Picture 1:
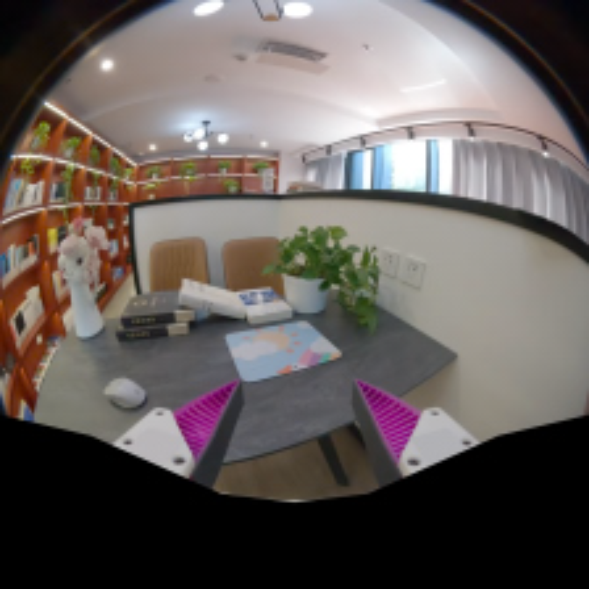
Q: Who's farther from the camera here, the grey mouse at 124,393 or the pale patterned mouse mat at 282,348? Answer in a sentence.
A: Seen from the camera, of the grey mouse at 124,393 and the pale patterned mouse mat at 282,348 the further one is the pale patterned mouse mat.
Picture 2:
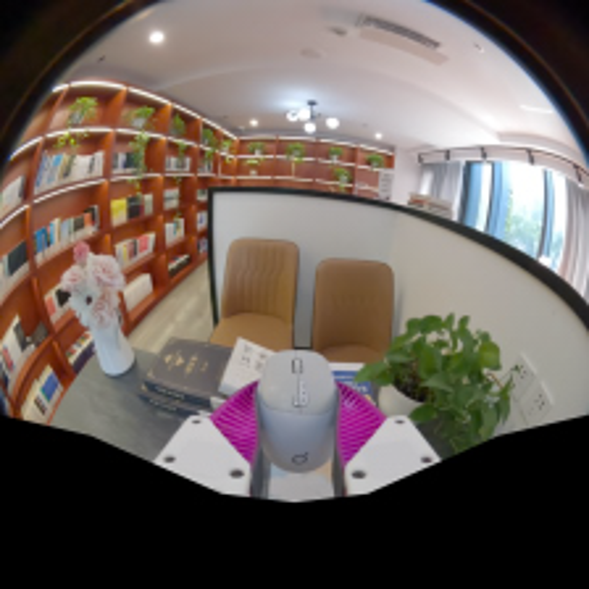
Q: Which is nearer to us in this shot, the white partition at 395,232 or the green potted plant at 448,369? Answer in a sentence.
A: For the white partition at 395,232 versus the green potted plant at 448,369, closer to the camera is the green potted plant.
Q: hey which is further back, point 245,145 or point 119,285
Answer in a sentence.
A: In this photo, of point 245,145 and point 119,285, the more distant one is point 245,145.
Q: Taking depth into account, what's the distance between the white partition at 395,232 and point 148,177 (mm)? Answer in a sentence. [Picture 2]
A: Between the white partition at 395,232 and point 148,177, the distance is 2281 mm.
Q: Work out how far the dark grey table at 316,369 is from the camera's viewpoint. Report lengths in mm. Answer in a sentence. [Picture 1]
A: Along the camera's viewing axis, the dark grey table at 316,369 is 501 mm out.
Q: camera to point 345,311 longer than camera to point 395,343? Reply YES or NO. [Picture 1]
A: YES
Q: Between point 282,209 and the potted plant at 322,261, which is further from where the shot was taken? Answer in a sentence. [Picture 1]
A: Checking the potted plant at 322,261 against point 282,209, the farther from the camera turns out to be point 282,209.
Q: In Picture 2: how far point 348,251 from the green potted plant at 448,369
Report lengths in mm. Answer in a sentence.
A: The green potted plant at 448,369 lies at a distance from point 348,251 of about 1129 mm.
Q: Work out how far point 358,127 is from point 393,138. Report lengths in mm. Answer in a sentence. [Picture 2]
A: The distance of point 358,127 from point 393,138 is about 629 mm.
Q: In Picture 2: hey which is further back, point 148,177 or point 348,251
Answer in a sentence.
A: Out of point 148,177 and point 348,251, the one further from the camera is point 148,177.
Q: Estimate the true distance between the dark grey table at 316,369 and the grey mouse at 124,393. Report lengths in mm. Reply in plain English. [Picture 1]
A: Straight-line distance, the dark grey table at 316,369 to the grey mouse at 124,393: 421 mm.
